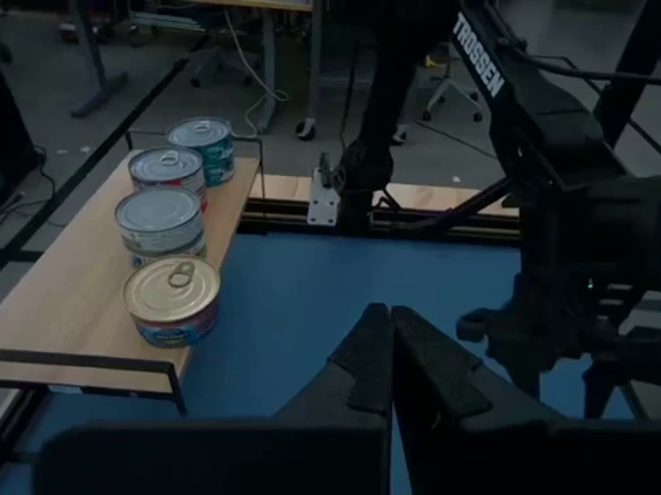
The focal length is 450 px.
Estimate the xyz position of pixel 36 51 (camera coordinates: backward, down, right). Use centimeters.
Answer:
(-370.1, -158.6, -237.1)

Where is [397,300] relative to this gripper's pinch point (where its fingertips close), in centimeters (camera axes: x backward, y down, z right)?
(-57.1, 6.1, 8.8)

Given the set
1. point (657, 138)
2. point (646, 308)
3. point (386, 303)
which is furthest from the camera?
point (657, 138)

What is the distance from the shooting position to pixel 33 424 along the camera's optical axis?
0.510 metres

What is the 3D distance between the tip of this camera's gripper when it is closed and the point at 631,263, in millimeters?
263

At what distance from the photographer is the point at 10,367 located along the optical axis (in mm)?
390

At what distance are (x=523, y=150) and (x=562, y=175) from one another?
0.037m

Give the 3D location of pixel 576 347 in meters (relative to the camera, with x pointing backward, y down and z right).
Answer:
(-0.328, 0.076, 0.188)

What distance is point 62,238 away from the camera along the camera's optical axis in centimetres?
52.6

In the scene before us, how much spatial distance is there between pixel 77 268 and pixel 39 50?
4194 mm

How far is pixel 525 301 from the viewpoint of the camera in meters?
0.353

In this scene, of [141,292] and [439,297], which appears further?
[439,297]

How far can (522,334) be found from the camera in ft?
1.111

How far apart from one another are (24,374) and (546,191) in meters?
0.455

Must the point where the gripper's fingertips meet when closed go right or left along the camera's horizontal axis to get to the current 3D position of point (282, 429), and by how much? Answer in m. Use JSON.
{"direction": "left", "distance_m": 0.019}

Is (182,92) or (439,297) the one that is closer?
(439,297)

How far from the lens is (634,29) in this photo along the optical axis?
0.576 meters

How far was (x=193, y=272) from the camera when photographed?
1.435ft

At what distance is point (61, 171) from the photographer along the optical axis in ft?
7.943

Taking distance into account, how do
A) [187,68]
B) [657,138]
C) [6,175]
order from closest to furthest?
[6,175]
[657,138]
[187,68]

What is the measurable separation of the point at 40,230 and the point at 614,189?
7.599 feet

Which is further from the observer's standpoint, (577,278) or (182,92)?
(182,92)

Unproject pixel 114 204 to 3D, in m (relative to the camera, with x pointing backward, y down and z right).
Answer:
(-0.579, -0.055, -0.273)

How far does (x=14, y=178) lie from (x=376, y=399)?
2.749 meters

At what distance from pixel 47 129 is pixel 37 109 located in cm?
33.8

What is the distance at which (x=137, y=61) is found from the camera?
3707 mm

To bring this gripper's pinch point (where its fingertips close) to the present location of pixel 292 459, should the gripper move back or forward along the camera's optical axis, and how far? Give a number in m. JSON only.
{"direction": "back", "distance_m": 0.073}
